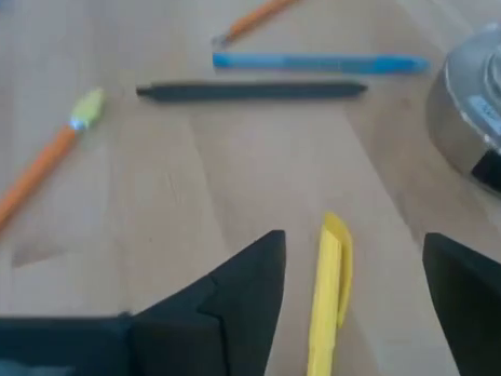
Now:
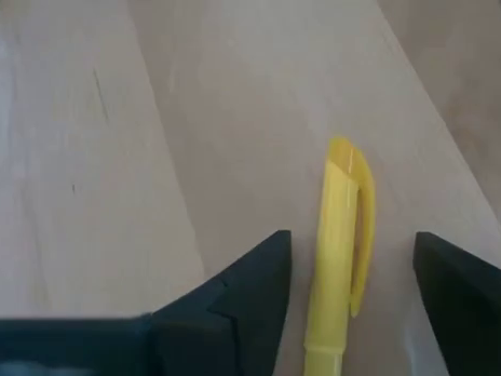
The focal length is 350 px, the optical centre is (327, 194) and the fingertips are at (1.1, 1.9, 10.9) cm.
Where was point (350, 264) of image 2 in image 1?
[337, 294]
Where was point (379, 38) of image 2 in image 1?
[355, 153]
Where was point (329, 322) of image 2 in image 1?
[324, 329]
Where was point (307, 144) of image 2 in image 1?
[309, 217]
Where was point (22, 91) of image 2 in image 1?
[119, 179]
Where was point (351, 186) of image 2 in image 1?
[337, 244]
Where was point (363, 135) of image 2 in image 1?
[344, 212]
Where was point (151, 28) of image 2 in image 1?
[207, 142]
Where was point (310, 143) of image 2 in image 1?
[311, 216]
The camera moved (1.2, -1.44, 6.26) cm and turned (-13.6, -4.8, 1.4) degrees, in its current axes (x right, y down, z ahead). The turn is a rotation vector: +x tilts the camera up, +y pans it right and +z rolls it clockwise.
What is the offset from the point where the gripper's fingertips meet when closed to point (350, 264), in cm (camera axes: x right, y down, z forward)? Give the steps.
Match in image 1: (337, 294)
Lens distortion: small
Corrected for the turn = (337, 294) rotated by (13.6, 4.8, -1.4) degrees = (367, 208)
Shift in y = 208 - 264 = -56 px
Pixels from centre = 208 - 194 = 14 px
Depth = (focal length * move down - pixels from centre * move ahead) / shift = (350 * (-1.44) - 14 * 6.26) / (-56) = (-504 - 87.64) / (-56) = -591.64 / (-56) = 10.6 cm
Right of the camera = (x - centre x) * depth / focal length = (350 - 327) * 10.6 / 350 = 0.7 cm
Down from the camera = (y - centre y) * depth / focal length = (264 - 194) * 10.6 / 350 = 2.1 cm
From the fingertips = (right, down, depth) - fingertips = (0.7, 2.1, 10.6) - (1.1, 1.9, 10.9) = (-0.4, 0.2, -0.3) cm
If I closed now, would that point be between the fingertips? yes
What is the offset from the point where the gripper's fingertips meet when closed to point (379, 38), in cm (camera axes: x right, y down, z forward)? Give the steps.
Match in image 1: (355, 153)
Lens distortion: small, but the parallax is too slight for a reliable depth
Estimated depth ≈ 12.9 cm
Right of the camera = (x - centre x) * depth / focal length = (379 - 327) * 12.9 / 350 = 1.9 cm
Down from the camera = (y - centre y) * depth / focal length = (38 - 194) * 12.9 / 350 = -5.7 cm
From the fingertips = (right, down, depth) - fingertips = (1.9, -5.7, 12.9) - (1.1, 1.9, 10.9) = (0.8, -7.6, 2.0) cm
If I closed now, would that point be between the fingertips? no
